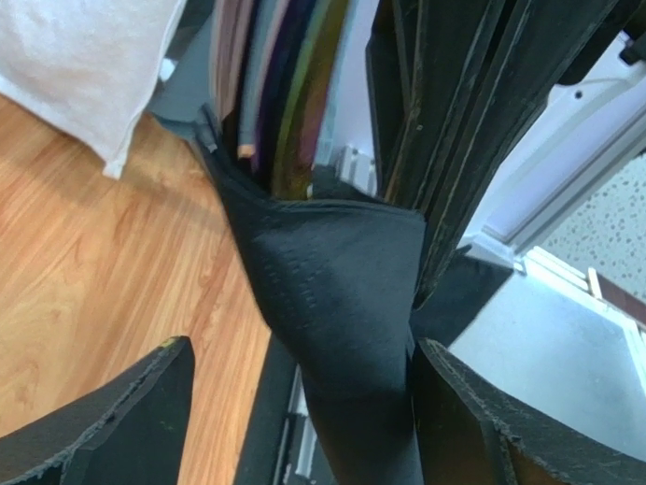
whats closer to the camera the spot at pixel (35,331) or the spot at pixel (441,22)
the spot at pixel (441,22)
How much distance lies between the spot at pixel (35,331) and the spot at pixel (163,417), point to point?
36.8 cm
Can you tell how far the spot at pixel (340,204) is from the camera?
10.2 cm
